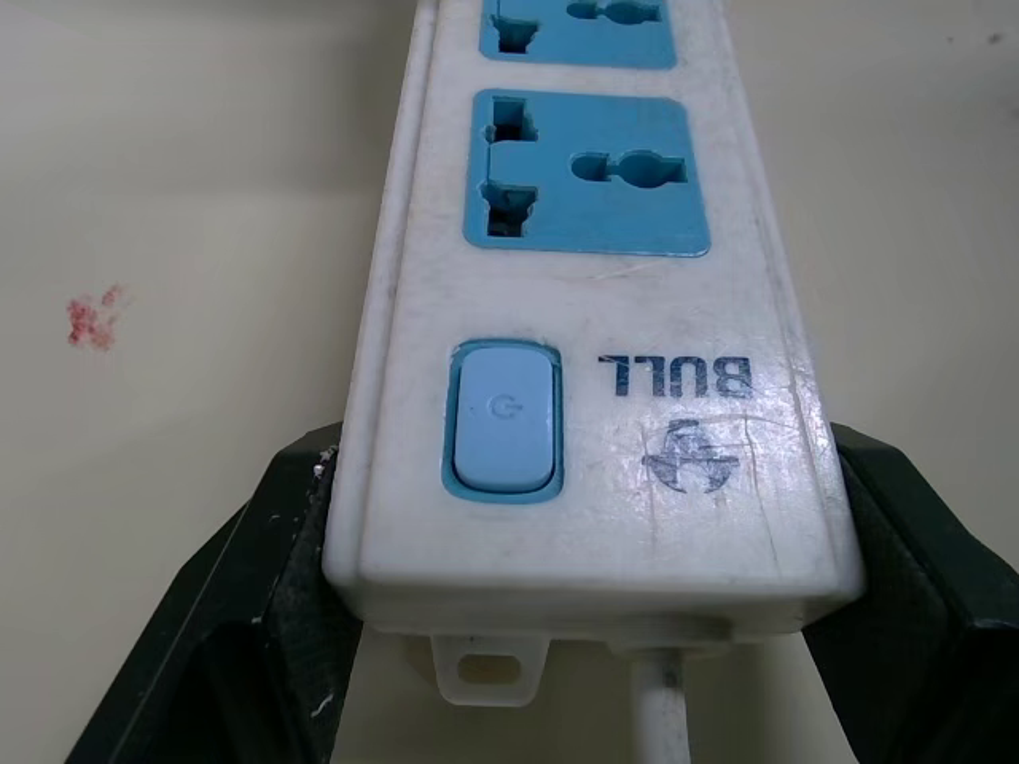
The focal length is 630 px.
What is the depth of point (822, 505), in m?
0.067
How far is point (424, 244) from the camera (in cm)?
8.3
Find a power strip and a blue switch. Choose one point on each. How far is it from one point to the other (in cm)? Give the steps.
Power strip: at (589, 454), depth ≈ 6.8 cm
Blue switch: at (503, 444), depth ≈ 6.8 cm
Gap in the image plane ≈ 0.9 cm
Depth gap = 6.8 - 6.8 = 0.0 cm
Total distance = √(gap in the image plane² + depth gap²) = √(0.9² + 0.0²) = 0.9 cm
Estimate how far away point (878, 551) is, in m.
0.065
